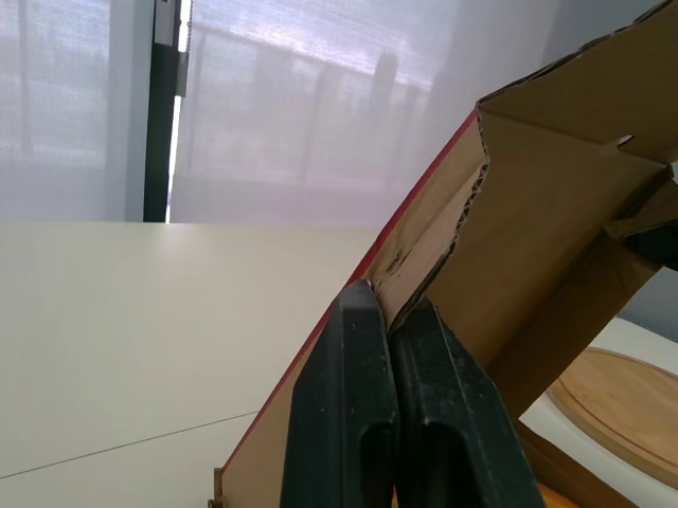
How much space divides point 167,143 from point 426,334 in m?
0.709

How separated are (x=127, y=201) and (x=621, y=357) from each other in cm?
75.1

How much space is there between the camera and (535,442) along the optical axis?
0.288 meters

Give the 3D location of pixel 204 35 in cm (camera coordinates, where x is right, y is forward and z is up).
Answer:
(-21.3, 64.9, 34.4)

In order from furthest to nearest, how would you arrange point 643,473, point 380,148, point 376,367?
point 380,148 > point 643,473 > point 376,367

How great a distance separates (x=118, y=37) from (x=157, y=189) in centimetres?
23.0

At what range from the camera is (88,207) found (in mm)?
658

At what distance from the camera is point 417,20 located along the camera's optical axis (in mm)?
809

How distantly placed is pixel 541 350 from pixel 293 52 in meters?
0.674

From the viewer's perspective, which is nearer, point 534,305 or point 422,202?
point 422,202

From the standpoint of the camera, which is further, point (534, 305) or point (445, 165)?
point (534, 305)

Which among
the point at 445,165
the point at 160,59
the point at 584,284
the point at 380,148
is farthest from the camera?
the point at 380,148

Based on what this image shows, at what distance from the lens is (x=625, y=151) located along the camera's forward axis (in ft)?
0.542

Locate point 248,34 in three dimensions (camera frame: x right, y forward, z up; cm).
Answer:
(-15.2, 68.2, 36.3)

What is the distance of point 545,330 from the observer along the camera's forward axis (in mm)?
237

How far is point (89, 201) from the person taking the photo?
656 millimetres

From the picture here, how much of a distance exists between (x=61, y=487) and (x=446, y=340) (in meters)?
0.237

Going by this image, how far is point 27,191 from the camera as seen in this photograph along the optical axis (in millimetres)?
611

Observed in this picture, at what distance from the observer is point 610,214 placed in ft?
0.658

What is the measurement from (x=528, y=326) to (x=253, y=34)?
2.143ft

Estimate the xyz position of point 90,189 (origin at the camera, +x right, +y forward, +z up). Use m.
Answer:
(-0.392, 0.650, 0.102)

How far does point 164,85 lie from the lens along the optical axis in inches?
25.43

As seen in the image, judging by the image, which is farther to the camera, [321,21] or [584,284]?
[321,21]
